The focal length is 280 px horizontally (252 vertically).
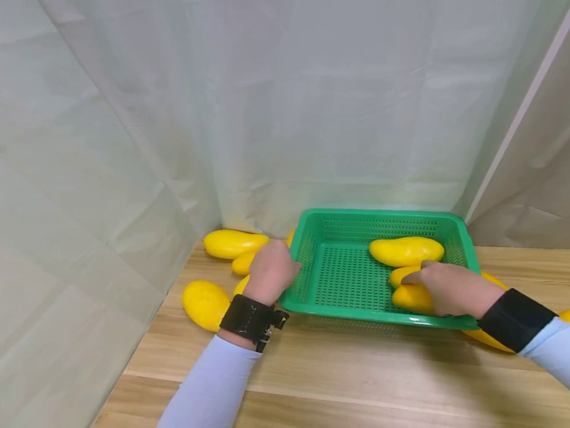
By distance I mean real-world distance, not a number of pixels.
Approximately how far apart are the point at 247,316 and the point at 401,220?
398mm

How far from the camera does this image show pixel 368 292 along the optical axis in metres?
0.572

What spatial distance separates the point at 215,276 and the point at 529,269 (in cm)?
69.3

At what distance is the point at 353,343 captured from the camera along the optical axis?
1.672 feet

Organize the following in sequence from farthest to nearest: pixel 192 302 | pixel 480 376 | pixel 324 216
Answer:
pixel 324 216 → pixel 192 302 → pixel 480 376

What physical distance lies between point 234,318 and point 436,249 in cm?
43.0

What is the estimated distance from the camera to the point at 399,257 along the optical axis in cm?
57.3

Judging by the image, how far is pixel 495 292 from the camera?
32.6 cm

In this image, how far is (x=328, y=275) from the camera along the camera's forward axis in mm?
617

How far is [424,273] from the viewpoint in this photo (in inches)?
16.42

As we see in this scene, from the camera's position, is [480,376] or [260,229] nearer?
[480,376]

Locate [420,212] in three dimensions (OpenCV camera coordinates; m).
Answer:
(0.295, -0.002, 0.579)

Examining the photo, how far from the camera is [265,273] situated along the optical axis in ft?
1.433

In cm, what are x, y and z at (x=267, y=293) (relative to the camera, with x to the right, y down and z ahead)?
(-2.5, 12.7, 40.9)

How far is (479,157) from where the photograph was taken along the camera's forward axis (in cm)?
46.0

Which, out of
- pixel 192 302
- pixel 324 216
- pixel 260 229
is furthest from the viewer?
pixel 260 229

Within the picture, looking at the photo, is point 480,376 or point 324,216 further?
point 324,216

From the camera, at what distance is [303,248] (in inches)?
24.11

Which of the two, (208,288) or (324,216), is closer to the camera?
(208,288)

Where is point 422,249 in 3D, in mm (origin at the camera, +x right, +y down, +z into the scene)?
(289, 83, 558)

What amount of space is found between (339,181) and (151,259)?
1.424 feet

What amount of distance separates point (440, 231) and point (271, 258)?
383 millimetres

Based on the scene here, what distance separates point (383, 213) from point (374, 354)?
0.995 feet
